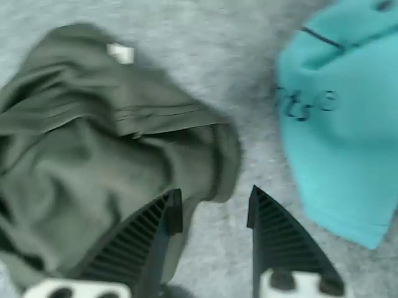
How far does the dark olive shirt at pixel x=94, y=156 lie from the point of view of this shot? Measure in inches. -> around 6.9 inches
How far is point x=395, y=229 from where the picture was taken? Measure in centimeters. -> around 19.2 centimeters
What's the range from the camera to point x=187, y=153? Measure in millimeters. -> around 179 millimeters
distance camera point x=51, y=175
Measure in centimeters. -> around 18.3 centimeters
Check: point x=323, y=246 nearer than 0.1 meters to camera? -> nope
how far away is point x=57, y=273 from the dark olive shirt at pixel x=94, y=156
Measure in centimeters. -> around 8.7 centimeters
